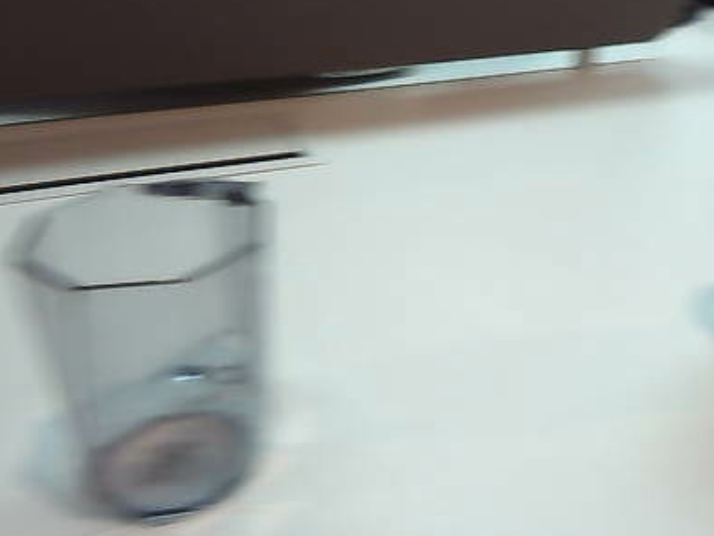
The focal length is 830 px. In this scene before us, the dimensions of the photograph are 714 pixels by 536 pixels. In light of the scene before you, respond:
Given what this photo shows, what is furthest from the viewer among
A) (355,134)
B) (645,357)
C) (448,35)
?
(448,35)

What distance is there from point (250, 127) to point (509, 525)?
1.479 ft

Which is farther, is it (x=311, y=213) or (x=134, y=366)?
(x=311, y=213)

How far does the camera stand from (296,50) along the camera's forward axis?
0.70 meters

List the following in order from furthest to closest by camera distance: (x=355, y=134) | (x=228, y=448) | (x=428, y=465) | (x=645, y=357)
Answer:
(x=355, y=134), (x=645, y=357), (x=428, y=465), (x=228, y=448)

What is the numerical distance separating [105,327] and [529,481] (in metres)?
0.17

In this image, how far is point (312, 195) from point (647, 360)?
260mm

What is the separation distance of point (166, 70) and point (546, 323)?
1.319ft

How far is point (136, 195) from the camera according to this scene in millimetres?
323

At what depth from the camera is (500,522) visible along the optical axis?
30.5 cm

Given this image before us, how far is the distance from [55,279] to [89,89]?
441 millimetres

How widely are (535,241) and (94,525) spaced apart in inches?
11.52

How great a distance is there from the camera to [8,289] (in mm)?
469

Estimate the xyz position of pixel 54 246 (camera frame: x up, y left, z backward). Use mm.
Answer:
(7, 103, -300)

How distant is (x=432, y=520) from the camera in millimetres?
308

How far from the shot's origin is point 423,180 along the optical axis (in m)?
0.58

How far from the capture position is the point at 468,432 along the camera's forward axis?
350mm

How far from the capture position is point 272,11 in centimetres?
67.8

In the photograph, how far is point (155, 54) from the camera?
0.67 m

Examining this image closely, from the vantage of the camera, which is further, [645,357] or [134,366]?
[645,357]

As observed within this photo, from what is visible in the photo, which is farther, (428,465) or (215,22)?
(215,22)

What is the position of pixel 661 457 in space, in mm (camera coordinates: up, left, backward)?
(-78, -124, -329)

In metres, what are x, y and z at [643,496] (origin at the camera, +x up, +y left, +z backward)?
(-0.089, -0.110, -0.312)
